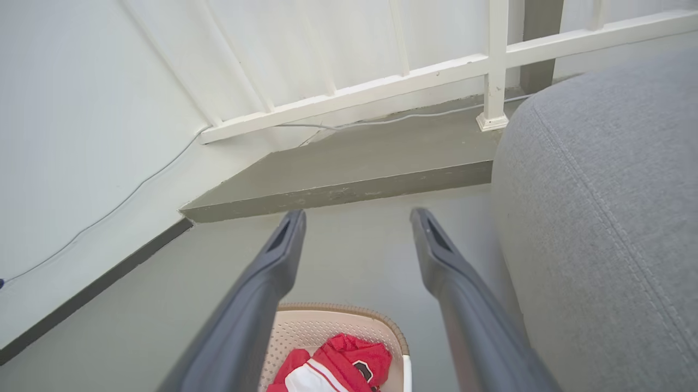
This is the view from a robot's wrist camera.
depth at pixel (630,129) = 224 mm
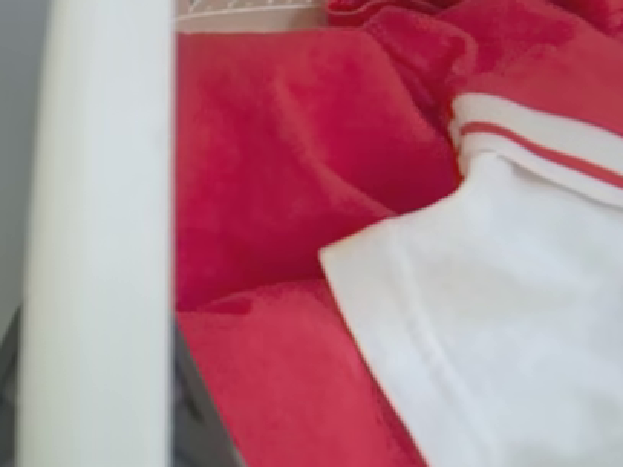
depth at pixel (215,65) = 161 mm
